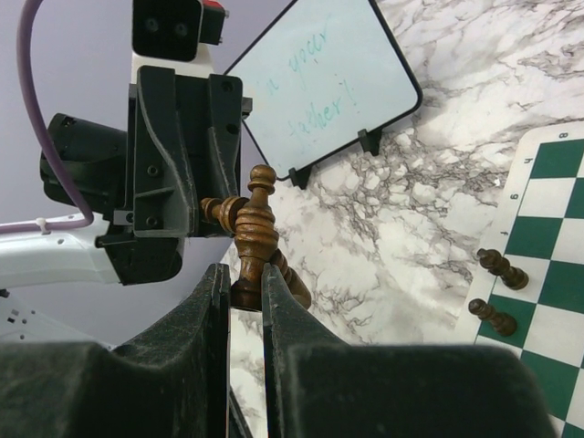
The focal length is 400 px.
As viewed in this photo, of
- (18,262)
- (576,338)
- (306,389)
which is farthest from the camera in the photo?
(18,262)

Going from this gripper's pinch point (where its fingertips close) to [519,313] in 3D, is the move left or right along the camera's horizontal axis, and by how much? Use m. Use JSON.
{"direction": "right", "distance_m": 0.197}

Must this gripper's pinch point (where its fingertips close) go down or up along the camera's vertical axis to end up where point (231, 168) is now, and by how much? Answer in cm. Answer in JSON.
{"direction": "up", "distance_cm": 4.6}

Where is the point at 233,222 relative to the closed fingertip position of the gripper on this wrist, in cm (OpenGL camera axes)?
(-0.7, 1.9, -1.0)

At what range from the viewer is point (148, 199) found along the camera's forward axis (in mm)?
220

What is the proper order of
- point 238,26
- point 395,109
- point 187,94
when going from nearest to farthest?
point 187,94 → point 395,109 → point 238,26

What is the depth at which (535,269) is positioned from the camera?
33.3cm

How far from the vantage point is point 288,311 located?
0.095 metres

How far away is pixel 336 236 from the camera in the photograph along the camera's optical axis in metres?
0.554

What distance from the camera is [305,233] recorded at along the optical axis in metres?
0.616

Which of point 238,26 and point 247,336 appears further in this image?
point 238,26

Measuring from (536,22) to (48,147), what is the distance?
1.661ft

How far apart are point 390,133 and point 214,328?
1.703 feet

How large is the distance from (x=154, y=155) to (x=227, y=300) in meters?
0.146

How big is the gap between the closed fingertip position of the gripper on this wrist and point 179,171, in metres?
0.068

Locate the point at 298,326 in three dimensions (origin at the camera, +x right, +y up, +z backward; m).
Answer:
(0.001, -0.023, -0.086)

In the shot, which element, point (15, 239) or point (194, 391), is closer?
point (194, 391)

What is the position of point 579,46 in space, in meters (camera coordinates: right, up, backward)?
(0.276, 0.166, -0.400)

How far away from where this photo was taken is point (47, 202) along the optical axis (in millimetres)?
685

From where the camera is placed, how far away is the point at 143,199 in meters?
0.221

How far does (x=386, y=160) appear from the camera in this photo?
0.545 metres

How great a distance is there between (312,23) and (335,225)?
277mm

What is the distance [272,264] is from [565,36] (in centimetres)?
43.8

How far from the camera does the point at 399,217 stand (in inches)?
18.82

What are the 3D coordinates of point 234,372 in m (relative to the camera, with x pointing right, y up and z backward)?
(-0.088, -0.232, -0.590)

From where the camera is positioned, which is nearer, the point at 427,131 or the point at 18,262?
the point at 18,262

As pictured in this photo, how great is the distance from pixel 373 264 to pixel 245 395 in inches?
10.21
